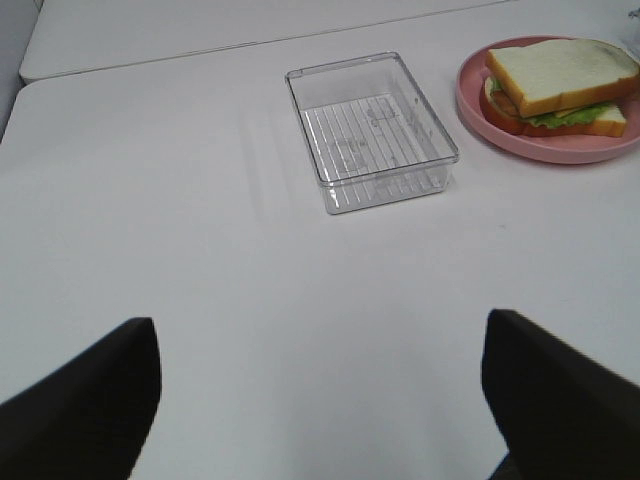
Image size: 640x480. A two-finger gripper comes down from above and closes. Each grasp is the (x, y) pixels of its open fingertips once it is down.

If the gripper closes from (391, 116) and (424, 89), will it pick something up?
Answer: Yes

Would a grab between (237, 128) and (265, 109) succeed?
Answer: No

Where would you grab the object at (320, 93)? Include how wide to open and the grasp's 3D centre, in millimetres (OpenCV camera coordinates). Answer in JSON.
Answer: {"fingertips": [[397, 126], [444, 120]], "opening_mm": 51, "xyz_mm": [110, -101, 527]}

